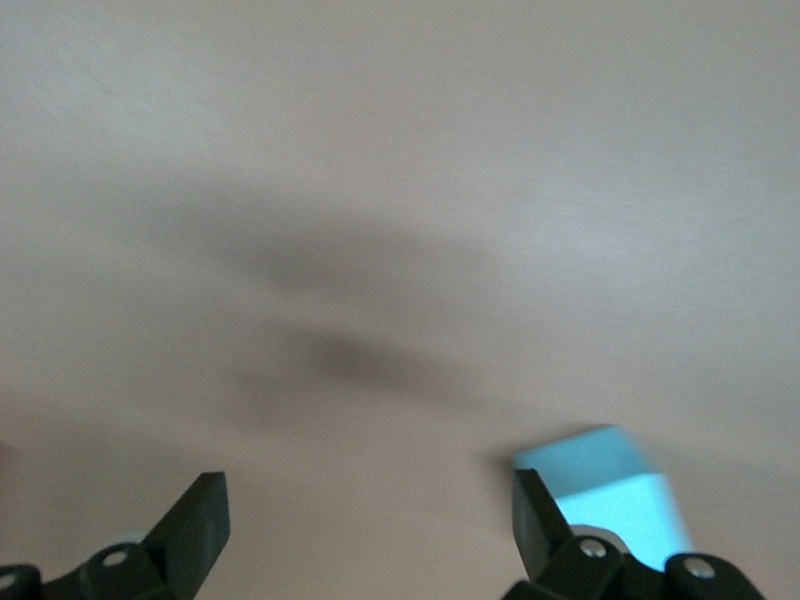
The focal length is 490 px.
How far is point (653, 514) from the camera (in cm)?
22.2
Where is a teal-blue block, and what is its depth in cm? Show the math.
Position in the image: (601, 478)
Edge pixels: (581, 524), (648, 459)
Apparent size = √((648 − 581)² + (524 − 459)²) = 93 px
Actual size ≈ 4.6 cm
Distance = focal length × actual size ÷ apparent size = 490 × 4.6 ÷ 93 = 24.2 cm
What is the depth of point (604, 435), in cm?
27.1
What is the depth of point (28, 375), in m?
0.312
